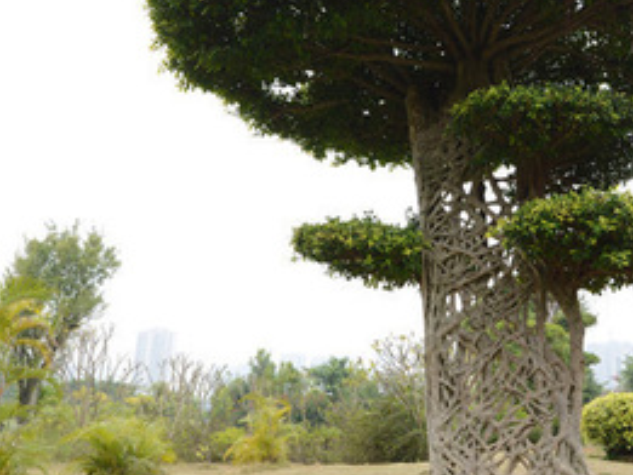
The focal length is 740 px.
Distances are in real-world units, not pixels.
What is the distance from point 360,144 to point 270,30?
2862 mm

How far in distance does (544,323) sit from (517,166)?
1653mm

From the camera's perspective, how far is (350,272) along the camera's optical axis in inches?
303

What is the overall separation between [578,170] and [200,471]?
367 inches

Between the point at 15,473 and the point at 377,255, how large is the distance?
4.34 meters

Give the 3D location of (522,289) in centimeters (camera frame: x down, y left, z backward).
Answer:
(52, -212, -744)

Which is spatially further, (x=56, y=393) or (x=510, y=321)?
(x=56, y=393)

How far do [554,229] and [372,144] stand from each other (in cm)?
398

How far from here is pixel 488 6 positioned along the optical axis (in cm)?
745

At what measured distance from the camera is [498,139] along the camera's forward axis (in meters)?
7.16

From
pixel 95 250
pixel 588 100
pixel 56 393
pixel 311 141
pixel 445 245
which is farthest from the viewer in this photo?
pixel 95 250

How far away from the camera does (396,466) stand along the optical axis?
13.1m

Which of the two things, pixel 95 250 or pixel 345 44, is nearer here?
pixel 345 44

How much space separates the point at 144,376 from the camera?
25.0 metres

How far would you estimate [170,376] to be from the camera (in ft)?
73.1

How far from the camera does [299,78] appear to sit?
8592 millimetres

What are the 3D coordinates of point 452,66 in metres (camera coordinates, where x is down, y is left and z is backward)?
(-1.93, -1.54, -8.07)

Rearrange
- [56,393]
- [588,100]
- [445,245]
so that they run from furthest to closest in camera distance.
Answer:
[56,393] → [445,245] → [588,100]

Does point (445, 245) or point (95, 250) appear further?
point (95, 250)

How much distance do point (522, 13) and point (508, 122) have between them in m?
1.64

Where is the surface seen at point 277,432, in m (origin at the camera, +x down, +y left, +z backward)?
(3.64, 0.63, -14.93)

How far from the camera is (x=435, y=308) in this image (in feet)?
25.9

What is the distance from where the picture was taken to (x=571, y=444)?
7131 mm
